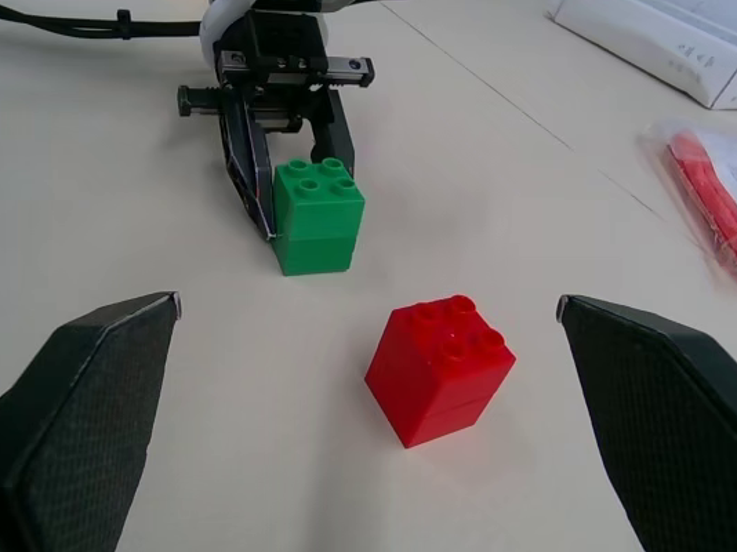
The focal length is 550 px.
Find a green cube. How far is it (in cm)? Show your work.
Pixel: (318, 198)
Edges: (318, 164), (318, 272)
Apparent size = 272 - 164 = 108 px
Actual size ≈ 4.7 cm
Distance from the camera = focal length × actual size / apparent size = 550 × 4.7 / 108 = 23.9 cm
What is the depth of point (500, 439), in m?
0.202
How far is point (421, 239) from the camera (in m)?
0.283
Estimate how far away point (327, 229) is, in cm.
22.9
